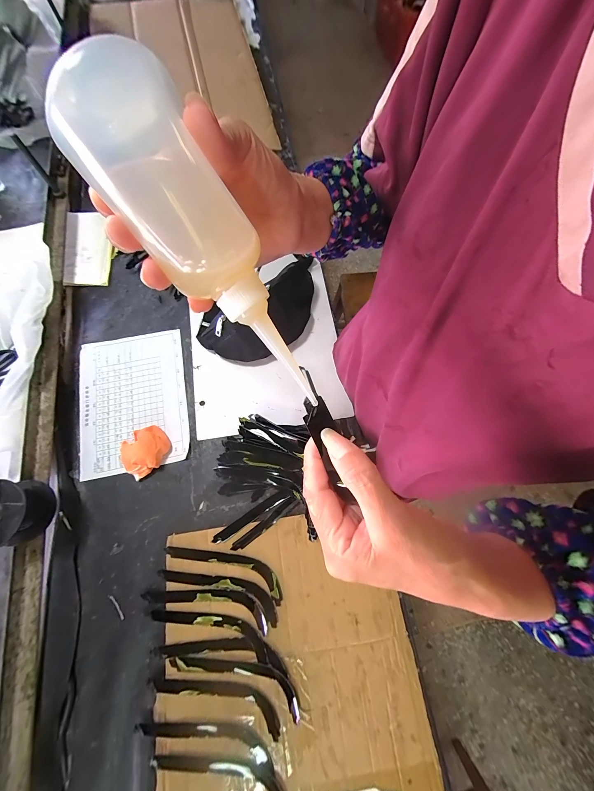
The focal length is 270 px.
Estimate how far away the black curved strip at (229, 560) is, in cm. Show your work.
Opposite edges: (167, 546), (282, 598)
Physical size ≈ 21.8 cm
Size in pixels = sqrt((282 - 167)^2 + (598 - 546)^2) = 126 px
Distance from the camera = focal length * physical size / size in pixels = 270 * 21.8 / 126 = 46.7 cm
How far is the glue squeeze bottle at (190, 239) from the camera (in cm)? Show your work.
Opposite edges: (111, 35), (316, 406)
Physical size ≈ 22.0 cm
Size in pixels = sqrt((316 - 111)^2 + (406 - 35)^2) = 424 px
Distance from the camera = focal length * physical size / size in pixels = 270 * 22.0 / 424 = 14.0 cm
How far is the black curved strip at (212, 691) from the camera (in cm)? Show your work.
Opposite edges: (154, 678), (280, 729)
Physical size ≈ 21.0 cm
Size in pixels = sqrt((280 - 154)^2 + (729 - 678)^2) = 136 px
Distance from the camera = focal length * physical size / size in pixels = 270 * 21.0 / 136 = 41.7 cm
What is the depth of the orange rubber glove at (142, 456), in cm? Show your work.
Opposite edges: (125, 469), (165, 433)
Physical size ≈ 10.1 cm
Size in pixels = sqrt((165 - 125)^2 + (469 - 433)^2) = 54 px
Distance from the camera = focal length * physical size / size in pixels = 270 * 10.1 / 54 = 50.5 cm
